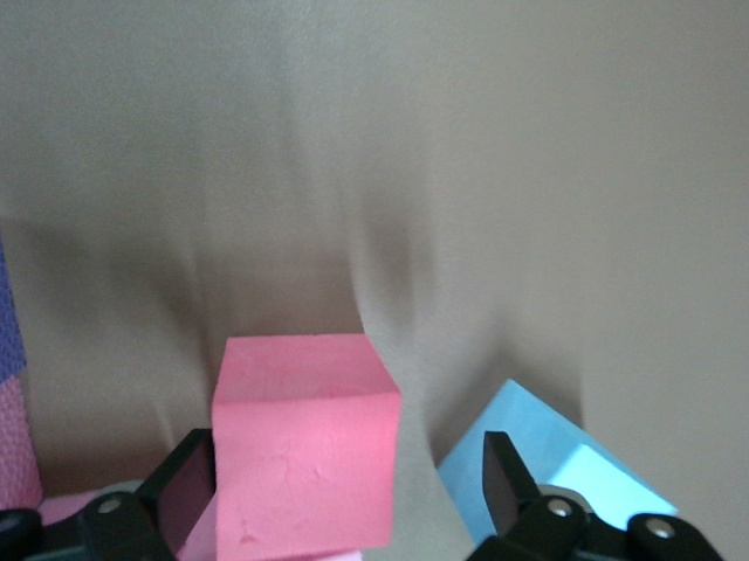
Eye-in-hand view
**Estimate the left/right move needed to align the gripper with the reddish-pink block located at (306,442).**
1.2 cm to the left.

